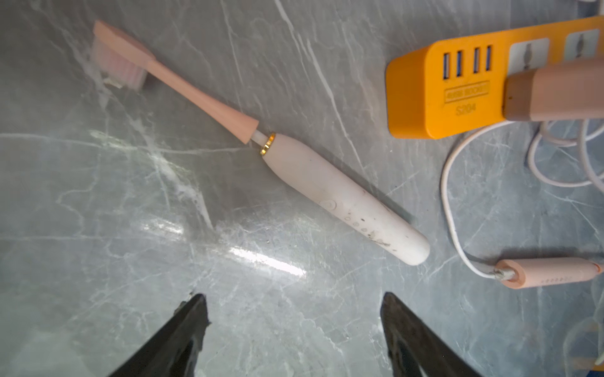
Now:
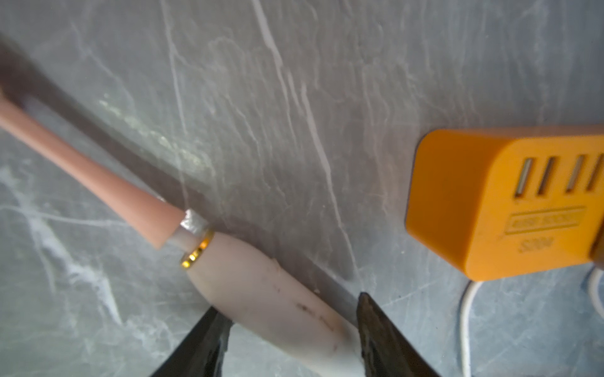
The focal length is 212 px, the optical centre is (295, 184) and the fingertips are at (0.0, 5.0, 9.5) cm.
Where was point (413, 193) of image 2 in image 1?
[389, 103]
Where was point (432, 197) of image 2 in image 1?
[399, 98]
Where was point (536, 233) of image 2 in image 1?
[464, 101]
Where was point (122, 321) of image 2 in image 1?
[213, 226]
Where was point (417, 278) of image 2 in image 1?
[405, 170]
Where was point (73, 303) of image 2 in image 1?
[181, 215]
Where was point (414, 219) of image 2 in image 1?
[392, 120]
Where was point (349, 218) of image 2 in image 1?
[351, 129]
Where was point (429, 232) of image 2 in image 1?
[402, 122]
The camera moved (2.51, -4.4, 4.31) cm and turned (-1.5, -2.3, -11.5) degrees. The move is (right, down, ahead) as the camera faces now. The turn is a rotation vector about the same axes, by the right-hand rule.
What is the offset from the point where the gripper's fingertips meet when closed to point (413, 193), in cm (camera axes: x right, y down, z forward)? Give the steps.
In image 1: (389, 103)
Lens distortion: small, but non-square pixels can throw off triangulation
Depth by eye ≈ 9.5 cm
Right of the camera = (x - centre x) · depth / focal length = (413 - 295) · 9.5 / 212 = 5.3 cm
Down from the camera = (y - centre y) · depth / focal length = (193 - 184) · 9.5 / 212 = 0.4 cm
From the fingertips = (right, down, depth) - fingertips = (5.3, 0.4, 9.5) - (0.0, 5.0, 9.5) = (5.3, -4.6, 0.0) cm
Between the fingers? no
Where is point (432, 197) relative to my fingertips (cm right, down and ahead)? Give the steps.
In image 1: (399, 98)
Lens distortion: small, but non-square pixels can throw off triangulation
Depth by eye ≈ 8.5 cm
Right of the camera = (x - centre x) · depth / focal length = (432 - 295) · 8.5 / 212 = 5.5 cm
Down from the camera = (y - centre y) · depth / focal length = (197 - 184) · 8.5 / 212 = 0.5 cm
From the fingertips = (right, down, depth) - fingertips = (5.5, 0.5, 8.5) - (0.0, 5.0, 9.5) = (5.5, -4.5, -1.0) cm
Between the fingers? no
